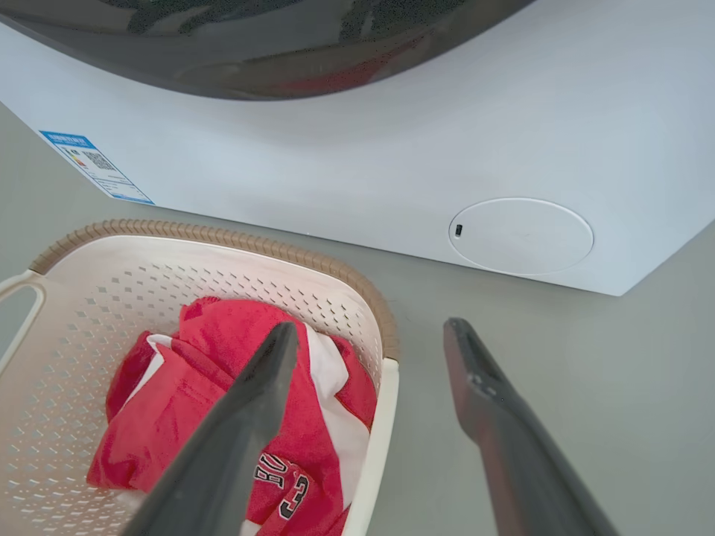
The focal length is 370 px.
Q1. What distance separates point column 663, row 348 from the camera?
[1] 313 millimeters
[2] 1068 millimeters
[3] 170 millimeters
[4] 579 millimeters
A1. [1] 313 millimeters

Q2. How far away does point column 120, row 363 sit from the point where this was shot?
[1] 2510 millimeters
[2] 654 millimeters
[3] 334 millimeters
[4] 1281 millimeters
A2. [3] 334 millimeters

Q3. distance point column 227, row 278 and point column 82, row 339
[1] 138 millimeters
[2] 98 millimeters
A3. [1] 138 millimeters

Q4. Length of the straight line joining point column 268, row 294 and point column 111, row 189?
[1] 194 millimeters
[2] 298 millimeters
A4. [2] 298 millimeters

Q5. distance from point column 663, row 348 to point column 94, row 113?
[1] 322 millimeters
[2] 873 millimeters
[3] 530 millimeters
[4] 1437 millimeters
A5. [3] 530 millimeters

